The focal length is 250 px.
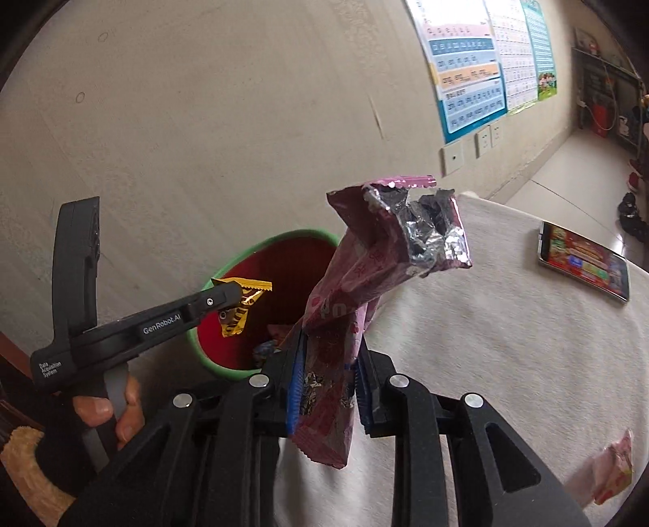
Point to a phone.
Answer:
(584, 262)

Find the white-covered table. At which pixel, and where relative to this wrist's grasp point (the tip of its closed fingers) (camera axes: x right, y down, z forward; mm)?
(507, 345), offset (179, 34, 61)

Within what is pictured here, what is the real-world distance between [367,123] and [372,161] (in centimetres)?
8.8

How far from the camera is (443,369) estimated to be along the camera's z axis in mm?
207

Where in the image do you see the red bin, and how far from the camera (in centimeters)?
(283,268), 44.1 centimeters

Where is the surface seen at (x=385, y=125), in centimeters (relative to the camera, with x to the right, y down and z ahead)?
(13.0, -31.8, 45.4)

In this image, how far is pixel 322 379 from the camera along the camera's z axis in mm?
102

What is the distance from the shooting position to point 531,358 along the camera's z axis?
0.555 feet

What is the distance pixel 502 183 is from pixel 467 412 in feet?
3.479

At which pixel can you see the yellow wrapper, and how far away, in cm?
(237, 314), 21.7 cm

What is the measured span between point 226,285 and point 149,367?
1.956 feet

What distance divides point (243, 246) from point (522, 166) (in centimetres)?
117.4

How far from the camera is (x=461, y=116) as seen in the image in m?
0.513

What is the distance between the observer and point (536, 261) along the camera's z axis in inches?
8.72

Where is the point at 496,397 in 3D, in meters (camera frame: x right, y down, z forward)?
(0.156, 0.113, 0.167)

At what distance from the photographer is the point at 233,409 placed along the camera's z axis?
6.0cm

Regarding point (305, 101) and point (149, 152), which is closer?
point (149, 152)

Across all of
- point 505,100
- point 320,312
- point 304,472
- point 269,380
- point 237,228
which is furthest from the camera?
point 505,100

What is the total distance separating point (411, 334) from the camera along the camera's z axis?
0.243 metres

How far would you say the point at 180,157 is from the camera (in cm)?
33.1

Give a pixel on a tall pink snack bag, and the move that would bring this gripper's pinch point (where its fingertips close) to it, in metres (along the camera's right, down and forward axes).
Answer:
[365,276], offset (0.011, -0.036, -0.054)

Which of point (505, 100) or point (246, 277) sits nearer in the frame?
point (246, 277)
